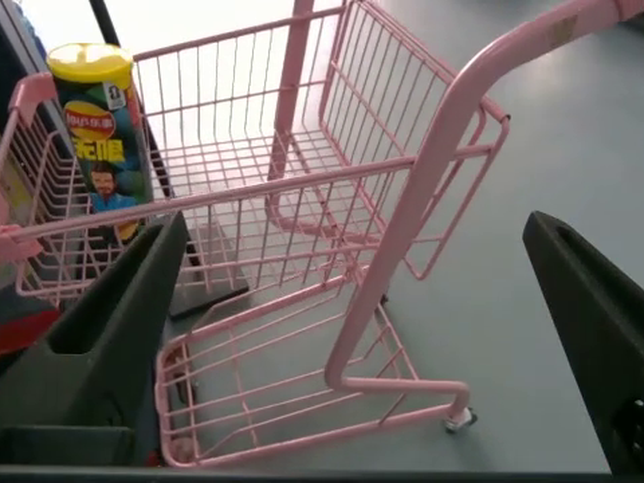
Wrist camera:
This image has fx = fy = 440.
The camera is separated from the grey floor @ column 588, row 136 by 68 in.
Looking through the camera, the surface at column 108, row 52 is about 15 in away.
The surface at column 218, row 438 appears at a camera distance of 34 in.
The distance separating the surface at column 553, row 404 and the grey floor @ column 588, row 136 is roughly 46 in.
The z-distance from the camera to the surface at column 632, row 364 is 3 in.
As far as I can tell, the surface at column 171, row 31 is 99 in from the camera.
Looking through the camera, the surface at column 0, row 243 is about 14 in away.
The surface at column 553, row 404 is at a depth of 40 in.
